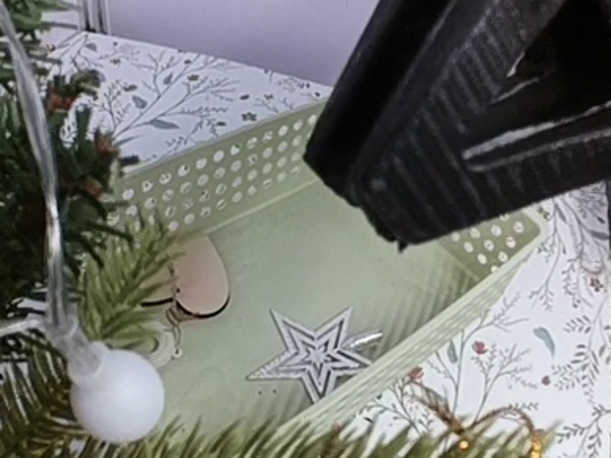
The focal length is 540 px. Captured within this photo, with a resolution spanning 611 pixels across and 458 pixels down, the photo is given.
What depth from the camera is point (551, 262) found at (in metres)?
0.443

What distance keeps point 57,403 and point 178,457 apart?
1.32 inches

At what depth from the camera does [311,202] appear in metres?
0.467

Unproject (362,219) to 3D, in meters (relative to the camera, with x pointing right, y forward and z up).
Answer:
(0.049, 0.456, 0.008)

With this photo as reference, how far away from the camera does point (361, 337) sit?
14.71 inches

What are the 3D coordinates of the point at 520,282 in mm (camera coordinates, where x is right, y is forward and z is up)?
(179, 422, -44)

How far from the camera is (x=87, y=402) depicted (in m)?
0.077

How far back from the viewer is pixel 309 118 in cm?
43.4

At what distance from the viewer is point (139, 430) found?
8.0cm

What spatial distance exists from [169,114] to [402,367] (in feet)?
1.198

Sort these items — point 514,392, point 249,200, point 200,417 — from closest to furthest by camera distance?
point 200,417 → point 514,392 → point 249,200

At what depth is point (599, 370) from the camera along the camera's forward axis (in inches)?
14.33

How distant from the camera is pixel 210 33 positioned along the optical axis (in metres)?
0.684

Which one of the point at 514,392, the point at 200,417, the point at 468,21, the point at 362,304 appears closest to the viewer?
the point at 468,21

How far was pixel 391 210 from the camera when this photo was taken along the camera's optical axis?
7.8cm

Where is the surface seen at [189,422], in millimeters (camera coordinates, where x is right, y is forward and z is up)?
(-73, 317, -121)

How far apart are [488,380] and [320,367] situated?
121 mm

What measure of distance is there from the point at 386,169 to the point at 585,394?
36.2 cm

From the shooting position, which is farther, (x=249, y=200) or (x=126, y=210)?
(x=249, y=200)

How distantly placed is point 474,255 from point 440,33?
0.365 meters

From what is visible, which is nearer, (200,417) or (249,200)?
(200,417)

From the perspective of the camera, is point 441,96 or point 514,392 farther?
point 514,392

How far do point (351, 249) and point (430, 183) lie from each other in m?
0.357
